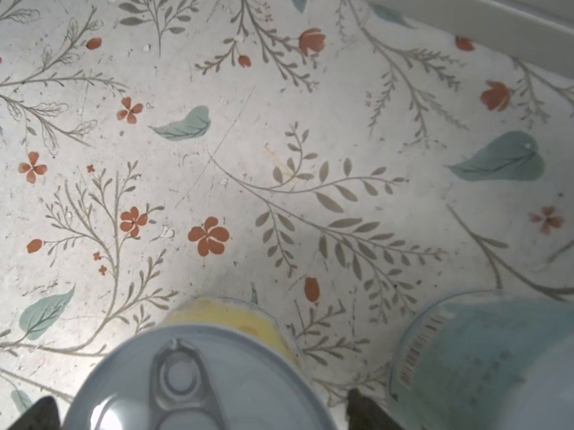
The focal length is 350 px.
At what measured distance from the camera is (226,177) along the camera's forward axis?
0.502ft

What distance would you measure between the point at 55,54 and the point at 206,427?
0.564 feet

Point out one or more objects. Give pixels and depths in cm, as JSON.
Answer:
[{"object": "pale blue can", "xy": [505, 388], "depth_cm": 9.3}]

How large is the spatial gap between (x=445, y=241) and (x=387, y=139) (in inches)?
1.78

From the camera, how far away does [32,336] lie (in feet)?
0.451

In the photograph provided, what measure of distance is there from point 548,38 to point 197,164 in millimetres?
139

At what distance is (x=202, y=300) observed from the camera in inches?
5.57

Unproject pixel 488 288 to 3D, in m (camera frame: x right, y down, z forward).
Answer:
(0.075, 0.027, 0.157)

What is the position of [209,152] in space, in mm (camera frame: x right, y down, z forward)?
(-36, -27, 154)

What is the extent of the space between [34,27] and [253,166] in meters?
0.132

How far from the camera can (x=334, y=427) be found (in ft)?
0.291

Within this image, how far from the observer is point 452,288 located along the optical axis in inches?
6.13

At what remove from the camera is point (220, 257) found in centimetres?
14.9

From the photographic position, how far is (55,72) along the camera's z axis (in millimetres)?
152

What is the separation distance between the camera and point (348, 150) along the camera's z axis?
15.9 cm
